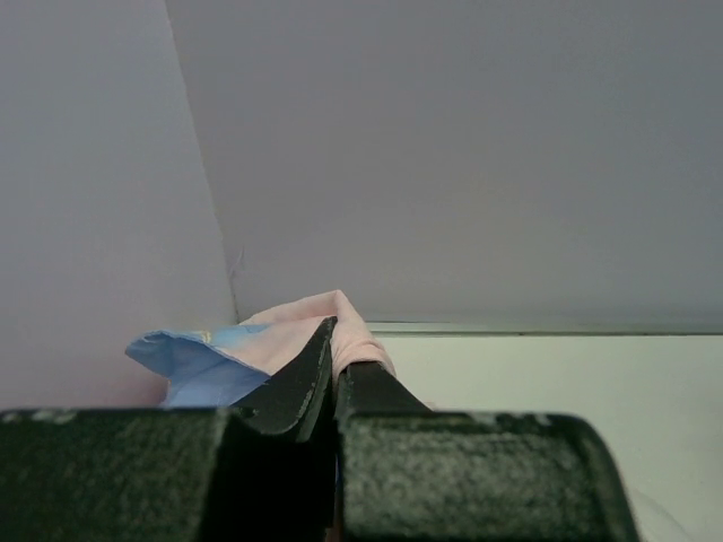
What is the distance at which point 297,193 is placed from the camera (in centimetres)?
63.7

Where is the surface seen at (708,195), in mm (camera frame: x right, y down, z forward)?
(529, -121, 664)

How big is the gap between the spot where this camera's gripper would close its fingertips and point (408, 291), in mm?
638

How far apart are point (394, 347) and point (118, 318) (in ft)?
1.66

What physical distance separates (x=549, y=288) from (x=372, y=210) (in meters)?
0.36

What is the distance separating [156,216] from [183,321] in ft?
0.46

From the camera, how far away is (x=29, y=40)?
0.27 m

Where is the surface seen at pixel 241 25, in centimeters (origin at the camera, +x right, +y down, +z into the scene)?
(-13.1, -27.8, 48.9)

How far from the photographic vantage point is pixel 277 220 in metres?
0.67

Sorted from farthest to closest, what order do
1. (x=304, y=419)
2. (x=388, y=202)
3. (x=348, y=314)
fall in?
(x=388, y=202) → (x=348, y=314) → (x=304, y=419)

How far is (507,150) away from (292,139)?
291mm

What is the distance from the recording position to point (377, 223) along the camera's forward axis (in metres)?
0.68

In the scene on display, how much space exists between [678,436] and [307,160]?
2.337 feet

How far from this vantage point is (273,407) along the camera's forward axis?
3.01 inches

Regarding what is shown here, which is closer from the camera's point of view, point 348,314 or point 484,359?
point 348,314

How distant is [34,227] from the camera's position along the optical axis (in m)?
0.28

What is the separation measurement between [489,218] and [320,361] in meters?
0.62

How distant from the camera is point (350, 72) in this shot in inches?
20.71

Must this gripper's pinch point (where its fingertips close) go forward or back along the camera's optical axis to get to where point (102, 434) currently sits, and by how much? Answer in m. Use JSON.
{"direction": "back", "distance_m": 0.117}

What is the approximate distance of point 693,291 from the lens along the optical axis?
2.659 ft

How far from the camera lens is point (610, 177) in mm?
636

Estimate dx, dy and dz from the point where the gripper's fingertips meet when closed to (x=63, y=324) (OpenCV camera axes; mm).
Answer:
(-199, 16, 154)

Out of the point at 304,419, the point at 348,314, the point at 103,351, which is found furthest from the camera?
the point at 103,351

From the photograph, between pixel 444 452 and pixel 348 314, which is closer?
pixel 444 452

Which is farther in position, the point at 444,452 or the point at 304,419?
the point at 304,419

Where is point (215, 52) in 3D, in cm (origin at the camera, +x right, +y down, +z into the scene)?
(-16.5, -25.7, 50.5)

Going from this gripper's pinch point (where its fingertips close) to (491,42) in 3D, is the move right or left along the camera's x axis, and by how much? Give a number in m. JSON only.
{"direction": "right", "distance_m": 0.158}
